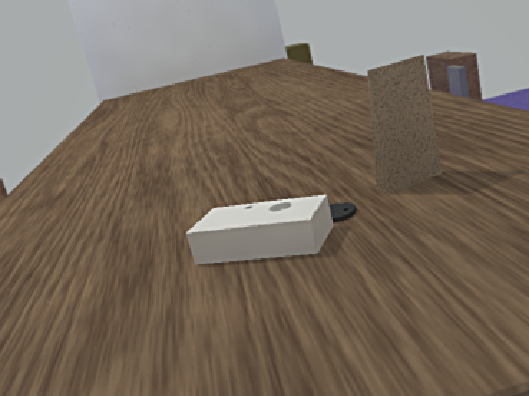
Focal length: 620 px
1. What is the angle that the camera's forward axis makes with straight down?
Approximately 74 degrees.
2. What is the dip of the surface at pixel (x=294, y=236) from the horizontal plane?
Approximately 90 degrees.
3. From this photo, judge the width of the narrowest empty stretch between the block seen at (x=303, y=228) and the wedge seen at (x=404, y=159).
Approximately 57 mm.
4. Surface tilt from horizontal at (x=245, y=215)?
Approximately 1 degree.
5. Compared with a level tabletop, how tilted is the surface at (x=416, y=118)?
Approximately 90 degrees.
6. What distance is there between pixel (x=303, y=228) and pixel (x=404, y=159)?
Approximately 112 mm.
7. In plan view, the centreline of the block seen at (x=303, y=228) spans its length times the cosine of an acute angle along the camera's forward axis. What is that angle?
Approximately 67 degrees.
